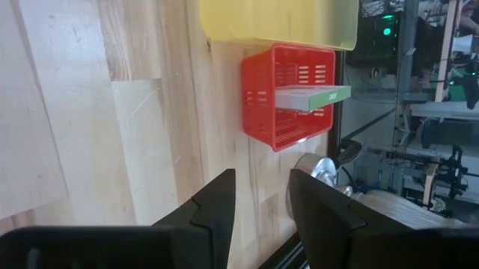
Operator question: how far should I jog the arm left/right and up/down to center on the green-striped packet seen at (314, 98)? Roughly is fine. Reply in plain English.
Correction is 7 cm right and 0 cm up.
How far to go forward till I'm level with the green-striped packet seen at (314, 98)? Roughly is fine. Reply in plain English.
15 cm forward.
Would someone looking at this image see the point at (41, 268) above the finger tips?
No.
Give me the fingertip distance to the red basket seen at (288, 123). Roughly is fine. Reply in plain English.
approx 26 cm
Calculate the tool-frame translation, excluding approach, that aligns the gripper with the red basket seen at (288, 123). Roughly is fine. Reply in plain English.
Move 6 cm right and 5 cm down.
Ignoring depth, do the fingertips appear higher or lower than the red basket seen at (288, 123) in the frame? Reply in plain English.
The fingertips are lower in the frame.
